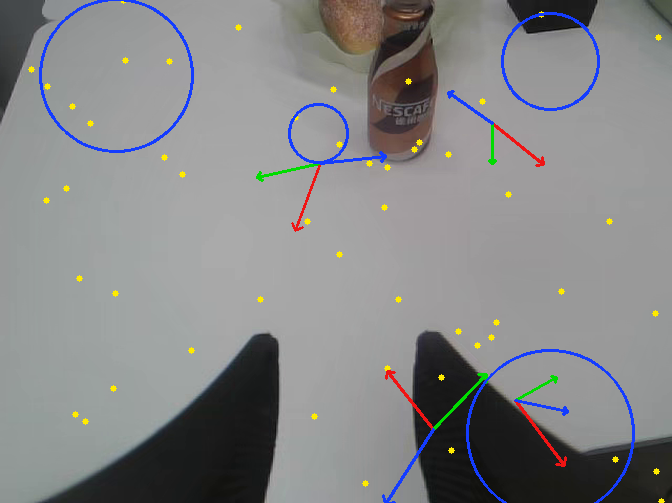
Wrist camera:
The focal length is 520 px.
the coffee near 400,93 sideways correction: 46mm to the right
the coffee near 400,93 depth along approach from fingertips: 320mm
